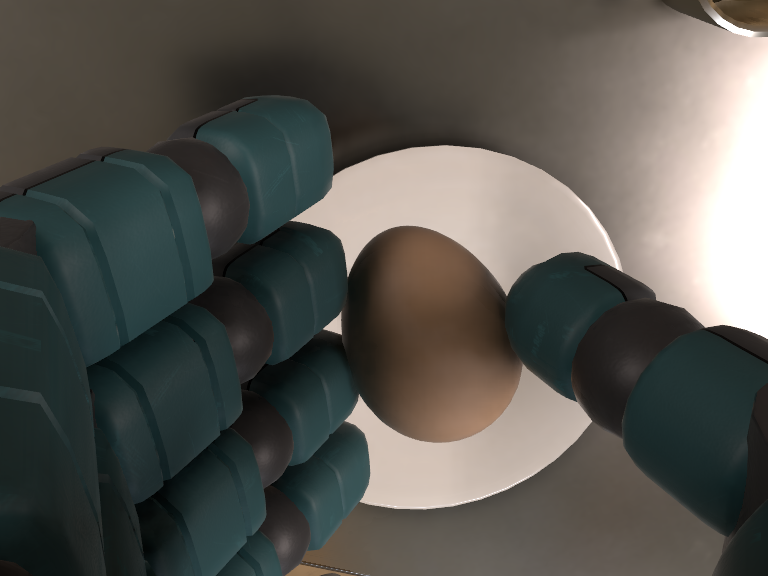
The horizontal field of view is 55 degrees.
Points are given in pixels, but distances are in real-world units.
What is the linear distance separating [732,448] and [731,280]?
182 millimetres

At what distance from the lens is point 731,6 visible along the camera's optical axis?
0.229 meters

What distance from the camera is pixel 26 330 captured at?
0.075 m

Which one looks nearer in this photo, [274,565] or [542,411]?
[274,565]

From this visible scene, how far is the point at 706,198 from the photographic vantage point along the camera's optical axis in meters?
0.265

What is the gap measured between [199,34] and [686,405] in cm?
17.9

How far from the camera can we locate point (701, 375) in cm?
12.4

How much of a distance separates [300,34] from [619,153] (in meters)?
0.115

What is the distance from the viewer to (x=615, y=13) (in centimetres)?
23.8

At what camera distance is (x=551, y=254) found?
0.254 meters

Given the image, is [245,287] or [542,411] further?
[542,411]

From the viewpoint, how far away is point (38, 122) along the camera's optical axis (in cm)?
23.2

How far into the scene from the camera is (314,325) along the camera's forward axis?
0.519ft

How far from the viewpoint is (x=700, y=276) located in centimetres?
27.7

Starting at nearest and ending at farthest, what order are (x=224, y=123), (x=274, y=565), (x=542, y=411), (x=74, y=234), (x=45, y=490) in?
(x=45, y=490) → (x=74, y=234) → (x=224, y=123) → (x=274, y=565) → (x=542, y=411)

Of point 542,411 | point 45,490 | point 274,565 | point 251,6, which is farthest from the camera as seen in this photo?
point 542,411

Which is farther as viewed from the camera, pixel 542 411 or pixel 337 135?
pixel 542 411

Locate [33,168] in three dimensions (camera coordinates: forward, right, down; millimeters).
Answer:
(237, -113, -38)

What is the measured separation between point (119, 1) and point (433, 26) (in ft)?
0.315

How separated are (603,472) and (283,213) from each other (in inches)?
8.63

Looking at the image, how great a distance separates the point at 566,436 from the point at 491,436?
0.028 metres

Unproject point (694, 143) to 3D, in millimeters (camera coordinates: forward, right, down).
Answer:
(257, 108, -50)

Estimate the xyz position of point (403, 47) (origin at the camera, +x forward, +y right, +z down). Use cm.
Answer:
(23.5, 0.6, -7.7)
